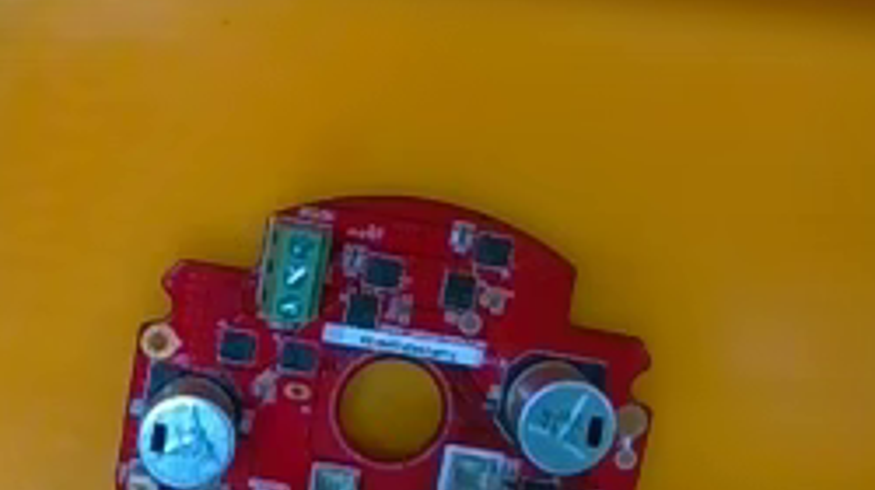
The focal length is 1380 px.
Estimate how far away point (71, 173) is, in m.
0.239
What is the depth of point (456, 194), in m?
0.238
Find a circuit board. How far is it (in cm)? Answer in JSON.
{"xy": [236, 425], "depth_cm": 23.7}
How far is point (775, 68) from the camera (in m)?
0.229
